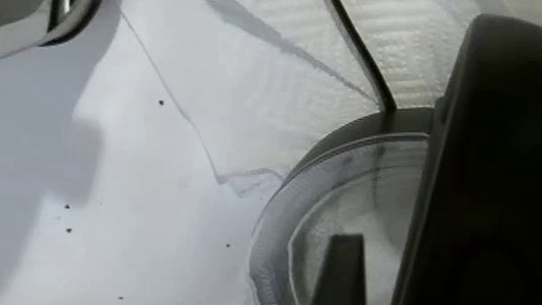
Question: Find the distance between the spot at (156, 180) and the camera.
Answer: 15.9 inches

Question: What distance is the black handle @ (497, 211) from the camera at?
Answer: 7.5 inches

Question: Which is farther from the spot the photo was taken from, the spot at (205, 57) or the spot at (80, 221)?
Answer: the spot at (80, 221)

